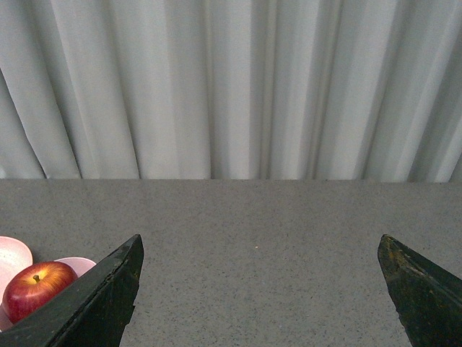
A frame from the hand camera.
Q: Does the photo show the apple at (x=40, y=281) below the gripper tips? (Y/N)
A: Y
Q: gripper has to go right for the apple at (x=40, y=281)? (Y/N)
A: N
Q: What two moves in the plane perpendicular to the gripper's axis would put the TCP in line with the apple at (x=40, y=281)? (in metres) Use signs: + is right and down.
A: (-0.232, 0.203)
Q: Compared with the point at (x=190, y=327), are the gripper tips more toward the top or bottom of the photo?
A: top
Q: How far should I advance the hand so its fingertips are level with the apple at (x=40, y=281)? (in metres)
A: 0.151
